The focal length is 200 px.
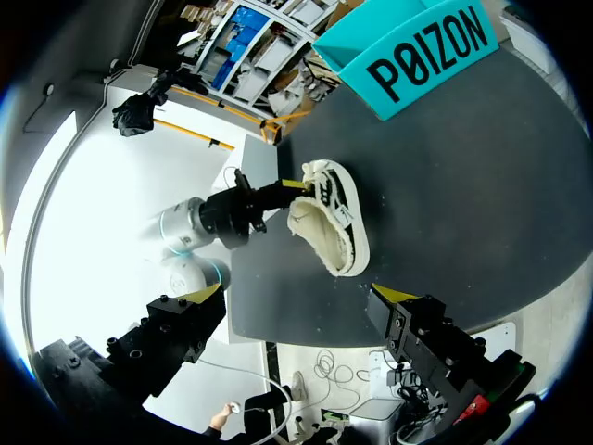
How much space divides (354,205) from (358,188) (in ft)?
0.141

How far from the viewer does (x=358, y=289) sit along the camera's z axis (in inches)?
12.65

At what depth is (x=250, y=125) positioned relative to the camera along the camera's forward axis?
2.205 m

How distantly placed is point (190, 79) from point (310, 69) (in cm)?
123.4

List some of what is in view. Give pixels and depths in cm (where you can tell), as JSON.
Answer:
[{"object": "open shoebox", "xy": [426, 45]}, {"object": "shoe", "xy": [329, 218], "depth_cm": 31.2}]

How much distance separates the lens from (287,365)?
4.615 feet

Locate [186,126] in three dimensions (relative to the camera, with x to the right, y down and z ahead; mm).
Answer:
(-1234, -1043, 1743)

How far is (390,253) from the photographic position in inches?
11.45

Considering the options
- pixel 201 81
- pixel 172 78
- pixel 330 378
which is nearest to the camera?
pixel 330 378

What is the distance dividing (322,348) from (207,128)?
7.937 ft

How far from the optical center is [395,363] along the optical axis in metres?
0.682

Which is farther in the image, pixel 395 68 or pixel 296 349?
pixel 296 349

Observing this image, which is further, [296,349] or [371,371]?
[296,349]

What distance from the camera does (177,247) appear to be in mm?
320

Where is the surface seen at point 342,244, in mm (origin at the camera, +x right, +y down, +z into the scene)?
(81, 43, 347)

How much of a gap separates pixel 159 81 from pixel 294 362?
107.20 inches

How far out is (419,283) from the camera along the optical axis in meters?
0.238

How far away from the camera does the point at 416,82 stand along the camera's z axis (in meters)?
0.250
